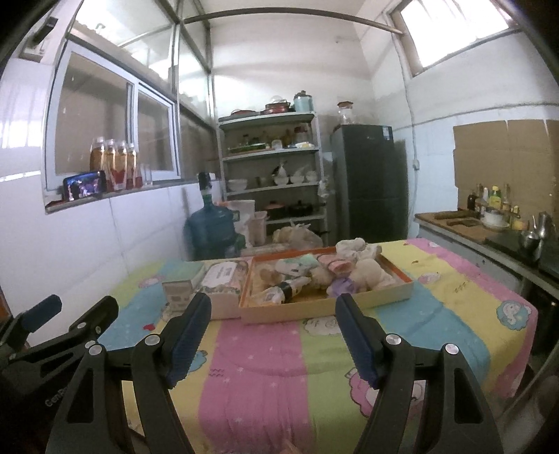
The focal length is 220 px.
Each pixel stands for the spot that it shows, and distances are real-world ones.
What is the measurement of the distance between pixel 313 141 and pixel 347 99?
76.9cm

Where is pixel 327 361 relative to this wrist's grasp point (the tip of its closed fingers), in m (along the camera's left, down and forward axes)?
(-0.064, 0.117, 0.104)

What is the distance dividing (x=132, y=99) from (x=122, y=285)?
82.6 cm

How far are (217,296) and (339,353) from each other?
20.6cm

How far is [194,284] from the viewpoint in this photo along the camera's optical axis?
0.370 meters

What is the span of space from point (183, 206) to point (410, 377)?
4.083 ft

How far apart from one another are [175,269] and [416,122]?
2.237 meters

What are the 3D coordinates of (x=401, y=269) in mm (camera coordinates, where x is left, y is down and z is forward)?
(-287, 69, 428)

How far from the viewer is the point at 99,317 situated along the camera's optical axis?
0.101 m

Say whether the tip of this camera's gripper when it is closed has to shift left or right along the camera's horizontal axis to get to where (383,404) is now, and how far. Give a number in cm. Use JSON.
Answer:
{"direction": "right", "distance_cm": 3.2}

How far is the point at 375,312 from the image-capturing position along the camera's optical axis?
31.0 centimetres

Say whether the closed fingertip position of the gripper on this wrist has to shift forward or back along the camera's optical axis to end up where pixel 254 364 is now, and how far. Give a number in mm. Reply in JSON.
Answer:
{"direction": "forward", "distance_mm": 115}

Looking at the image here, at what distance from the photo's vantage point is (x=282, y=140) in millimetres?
2248

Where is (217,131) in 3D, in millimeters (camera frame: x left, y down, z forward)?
(572, -1066, 1888)

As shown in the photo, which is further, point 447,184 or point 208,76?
point 208,76

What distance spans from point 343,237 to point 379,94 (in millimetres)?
1849

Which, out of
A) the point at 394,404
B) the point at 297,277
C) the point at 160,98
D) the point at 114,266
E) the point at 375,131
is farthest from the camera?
the point at 375,131

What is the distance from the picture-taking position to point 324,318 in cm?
32.2

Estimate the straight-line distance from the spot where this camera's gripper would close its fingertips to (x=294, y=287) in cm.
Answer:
25.0

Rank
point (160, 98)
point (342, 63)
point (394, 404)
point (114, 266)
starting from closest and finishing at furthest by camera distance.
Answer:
point (394, 404) < point (114, 266) < point (160, 98) < point (342, 63)

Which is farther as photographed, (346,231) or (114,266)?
(346,231)

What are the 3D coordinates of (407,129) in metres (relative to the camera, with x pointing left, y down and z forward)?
(-1.348, -1.119, 1.679)

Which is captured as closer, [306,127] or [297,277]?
[297,277]

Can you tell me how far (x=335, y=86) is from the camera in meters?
2.082

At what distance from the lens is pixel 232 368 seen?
240 millimetres

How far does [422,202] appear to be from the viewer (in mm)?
1728

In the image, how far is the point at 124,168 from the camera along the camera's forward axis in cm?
59.2
